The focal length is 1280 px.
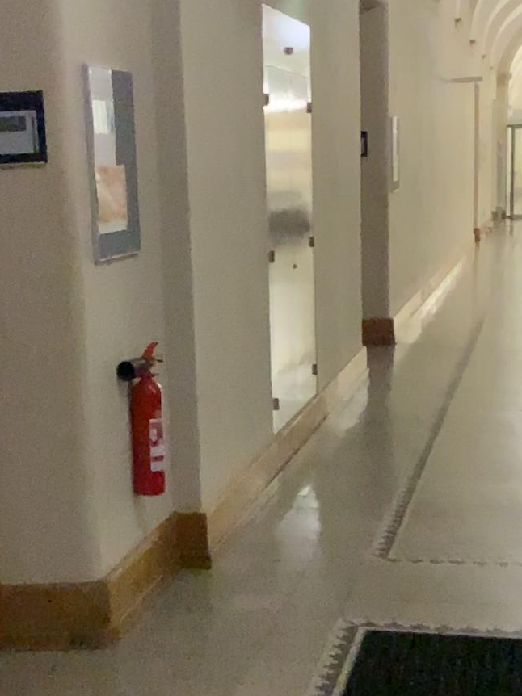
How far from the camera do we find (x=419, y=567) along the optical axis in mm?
4719

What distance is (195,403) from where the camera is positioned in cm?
494

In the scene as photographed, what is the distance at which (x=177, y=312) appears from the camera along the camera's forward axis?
478 centimetres

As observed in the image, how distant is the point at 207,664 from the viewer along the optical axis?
388 cm

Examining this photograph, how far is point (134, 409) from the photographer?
15.0ft

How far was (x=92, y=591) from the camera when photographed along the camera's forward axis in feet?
13.4

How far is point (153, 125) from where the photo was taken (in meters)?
4.59

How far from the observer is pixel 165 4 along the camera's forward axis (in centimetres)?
466

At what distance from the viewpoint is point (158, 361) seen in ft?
15.4
